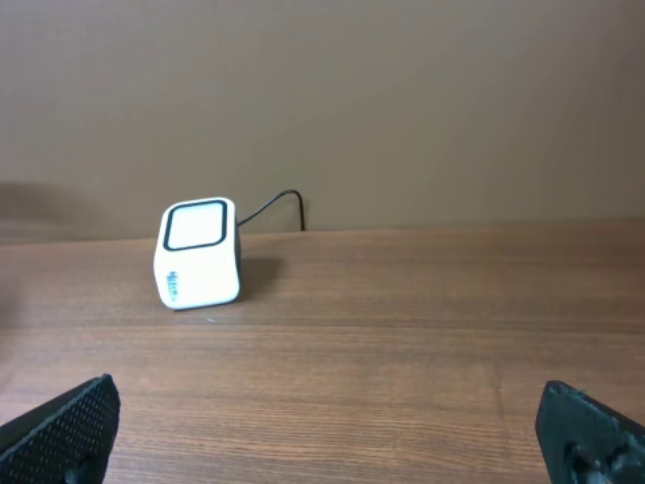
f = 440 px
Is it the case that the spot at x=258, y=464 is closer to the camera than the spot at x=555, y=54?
Yes
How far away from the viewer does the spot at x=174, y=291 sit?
48.2 cm
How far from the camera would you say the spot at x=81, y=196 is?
68.1 cm
